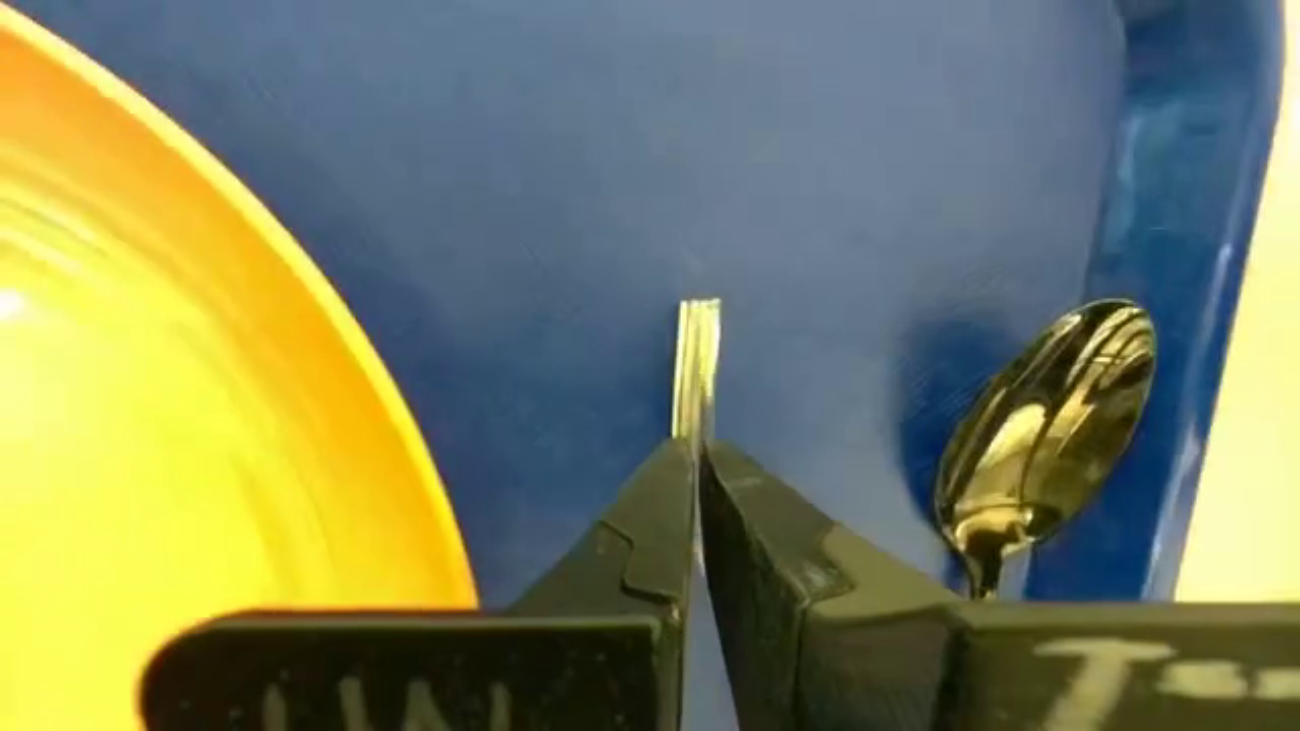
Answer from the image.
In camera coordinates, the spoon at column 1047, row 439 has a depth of 14cm.
